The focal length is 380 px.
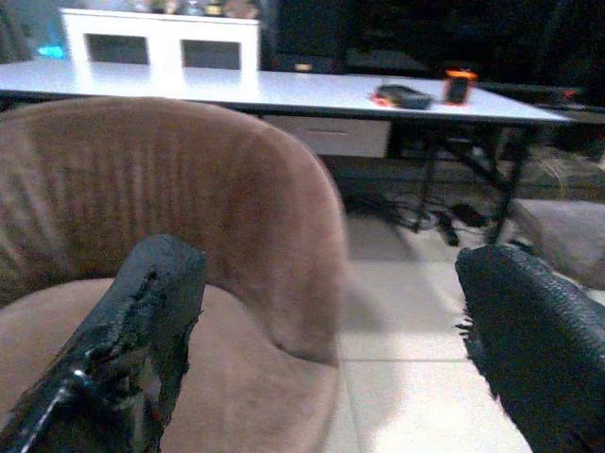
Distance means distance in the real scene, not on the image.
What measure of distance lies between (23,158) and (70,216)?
0.14 metres

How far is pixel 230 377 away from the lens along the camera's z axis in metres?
0.63

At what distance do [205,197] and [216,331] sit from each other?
0.27 meters

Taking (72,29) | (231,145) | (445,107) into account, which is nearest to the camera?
(231,145)

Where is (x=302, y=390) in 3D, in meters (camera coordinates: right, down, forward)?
(-0.003, 0.283, 0.647)

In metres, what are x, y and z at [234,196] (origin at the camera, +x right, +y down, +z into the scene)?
(-0.139, -0.051, 0.779)

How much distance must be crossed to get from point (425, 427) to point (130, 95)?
3.663 feet

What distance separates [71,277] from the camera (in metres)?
0.84

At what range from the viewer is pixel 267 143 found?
0.78 meters

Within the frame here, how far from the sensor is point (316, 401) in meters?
0.64

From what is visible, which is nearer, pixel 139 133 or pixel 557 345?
pixel 557 345

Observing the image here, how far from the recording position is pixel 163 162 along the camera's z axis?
31.91 inches

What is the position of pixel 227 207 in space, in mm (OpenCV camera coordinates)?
(-156, -30, 789)

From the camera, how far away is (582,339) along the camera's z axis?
63mm

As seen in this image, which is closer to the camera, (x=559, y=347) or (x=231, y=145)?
(x=559, y=347)

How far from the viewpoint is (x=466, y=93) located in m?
1.08

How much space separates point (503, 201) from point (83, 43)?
1.59 meters

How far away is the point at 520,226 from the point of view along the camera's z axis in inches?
47.74

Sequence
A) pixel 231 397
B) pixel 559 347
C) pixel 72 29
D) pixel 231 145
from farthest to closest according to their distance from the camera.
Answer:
pixel 72 29 > pixel 231 145 > pixel 231 397 > pixel 559 347

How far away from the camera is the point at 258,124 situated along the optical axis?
0.83 metres

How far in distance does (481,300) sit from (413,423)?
3.503 ft

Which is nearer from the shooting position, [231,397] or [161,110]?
[231,397]

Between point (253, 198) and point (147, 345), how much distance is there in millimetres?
684
